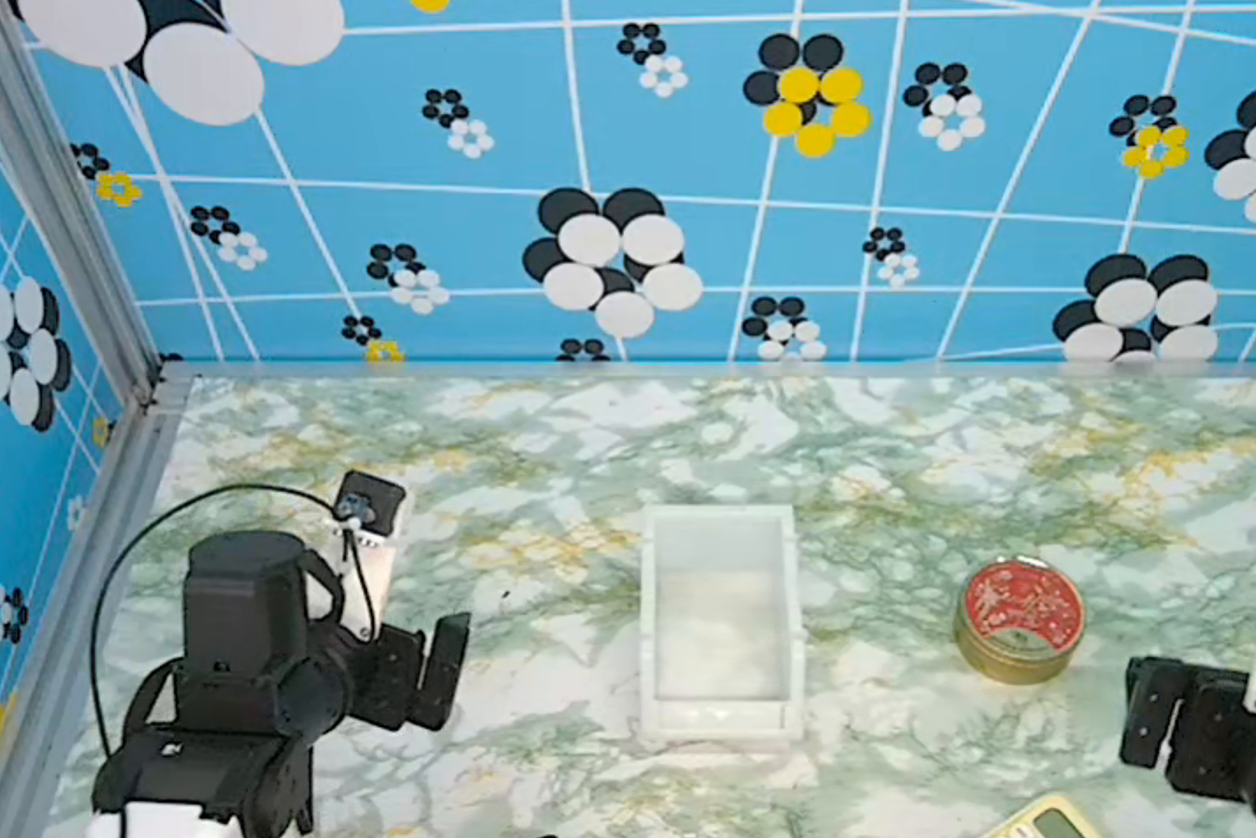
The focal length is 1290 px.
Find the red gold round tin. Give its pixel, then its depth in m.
(1017, 621), 1.004 m
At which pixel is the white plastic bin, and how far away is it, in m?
(719, 585), 1.069 m
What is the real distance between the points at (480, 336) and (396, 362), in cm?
9.3
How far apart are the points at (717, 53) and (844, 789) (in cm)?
57.7
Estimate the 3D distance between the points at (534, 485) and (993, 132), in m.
0.491
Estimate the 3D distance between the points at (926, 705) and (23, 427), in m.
0.777
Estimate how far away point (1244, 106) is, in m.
1.050
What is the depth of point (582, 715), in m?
0.996
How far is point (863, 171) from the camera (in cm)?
110.4
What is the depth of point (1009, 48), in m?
1.010
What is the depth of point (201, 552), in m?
0.652
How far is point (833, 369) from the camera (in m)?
1.257
